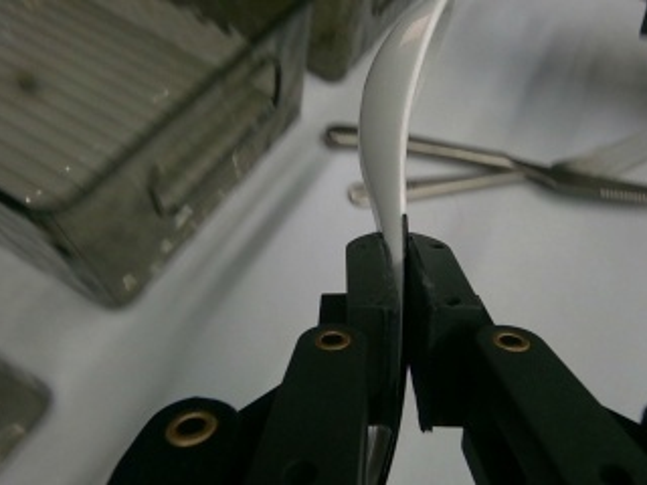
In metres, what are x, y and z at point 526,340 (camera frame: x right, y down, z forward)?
(0.033, 0.016, 0.069)

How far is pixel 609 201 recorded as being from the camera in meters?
0.260

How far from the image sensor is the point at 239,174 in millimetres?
227

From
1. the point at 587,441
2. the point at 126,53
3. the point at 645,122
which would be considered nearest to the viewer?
the point at 587,441

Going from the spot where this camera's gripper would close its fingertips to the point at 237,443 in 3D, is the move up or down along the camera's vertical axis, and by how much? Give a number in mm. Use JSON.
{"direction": "down", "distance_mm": 18}

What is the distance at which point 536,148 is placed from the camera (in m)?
0.274

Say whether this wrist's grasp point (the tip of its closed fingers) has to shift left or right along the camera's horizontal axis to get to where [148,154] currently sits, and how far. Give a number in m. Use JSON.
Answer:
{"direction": "left", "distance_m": 0.076}

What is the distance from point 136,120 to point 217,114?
0.295 feet

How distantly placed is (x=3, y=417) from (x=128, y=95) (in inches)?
6.64

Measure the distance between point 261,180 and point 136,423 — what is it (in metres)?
0.126

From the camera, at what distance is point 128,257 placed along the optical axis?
174mm

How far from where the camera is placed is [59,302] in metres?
0.193

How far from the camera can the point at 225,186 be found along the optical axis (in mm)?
220

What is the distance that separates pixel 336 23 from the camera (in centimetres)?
24.6

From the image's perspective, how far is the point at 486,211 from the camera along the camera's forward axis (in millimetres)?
244

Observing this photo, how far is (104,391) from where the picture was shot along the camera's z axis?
0.178 meters

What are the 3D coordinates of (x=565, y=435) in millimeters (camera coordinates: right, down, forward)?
(29, 23, 50)

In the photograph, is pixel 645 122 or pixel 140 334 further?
pixel 645 122

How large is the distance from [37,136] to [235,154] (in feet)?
0.348

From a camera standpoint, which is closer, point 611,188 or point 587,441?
point 587,441

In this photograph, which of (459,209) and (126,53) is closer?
(459,209)

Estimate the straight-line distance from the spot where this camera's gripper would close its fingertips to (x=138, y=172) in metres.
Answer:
0.094

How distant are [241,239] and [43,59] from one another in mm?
160

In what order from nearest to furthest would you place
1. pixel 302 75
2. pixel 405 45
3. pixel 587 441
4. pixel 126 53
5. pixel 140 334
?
pixel 587 441 < pixel 405 45 < pixel 140 334 < pixel 302 75 < pixel 126 53

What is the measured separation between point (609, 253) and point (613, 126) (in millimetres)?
111

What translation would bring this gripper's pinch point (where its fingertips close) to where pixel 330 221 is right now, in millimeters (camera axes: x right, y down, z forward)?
(-14, -19, 116)

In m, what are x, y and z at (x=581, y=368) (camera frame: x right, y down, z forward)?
(0.126, 0.062, 0.205)
